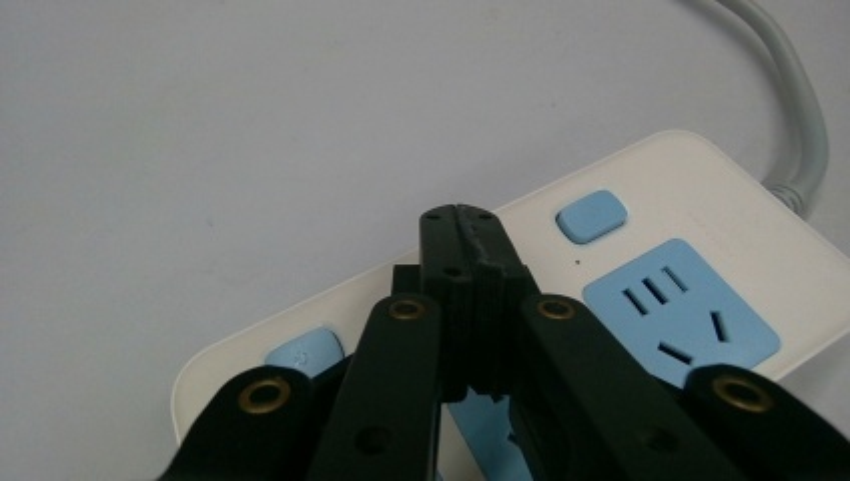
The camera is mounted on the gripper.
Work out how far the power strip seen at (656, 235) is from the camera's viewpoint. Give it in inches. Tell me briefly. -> The power strip seen at (656, 235) is at a depth of 5 in.
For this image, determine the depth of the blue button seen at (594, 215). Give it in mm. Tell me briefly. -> The camera sees the blue button seen at (594, 215) at a depth of 118 mm.
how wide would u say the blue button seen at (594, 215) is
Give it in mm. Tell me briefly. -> In reality, the blue button seen at (594, 215) is 11 mm wide.
